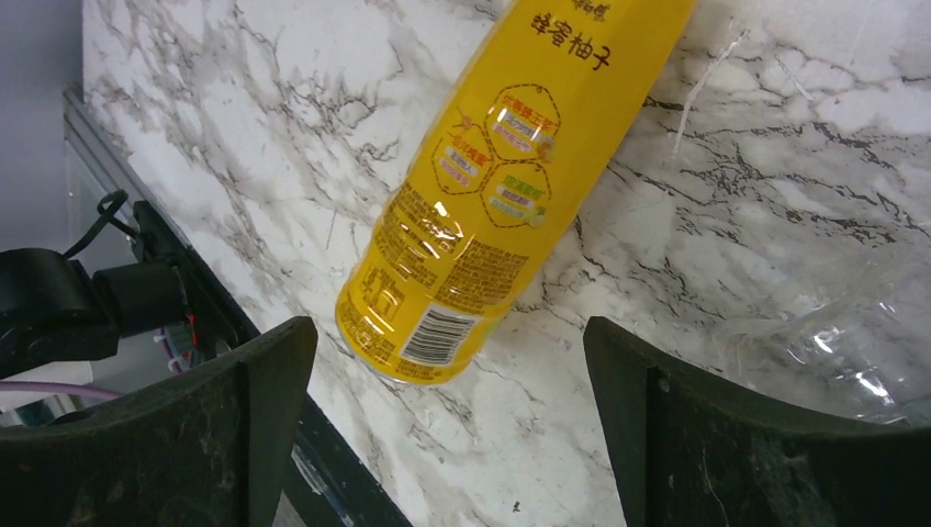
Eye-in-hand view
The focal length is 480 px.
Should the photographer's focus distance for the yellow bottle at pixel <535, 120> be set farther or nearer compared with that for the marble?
nearer

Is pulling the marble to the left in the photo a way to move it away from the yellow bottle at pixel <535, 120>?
yes

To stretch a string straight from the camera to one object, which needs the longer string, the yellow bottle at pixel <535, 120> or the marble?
the marble

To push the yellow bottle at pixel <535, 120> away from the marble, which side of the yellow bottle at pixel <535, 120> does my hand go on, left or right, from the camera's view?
left

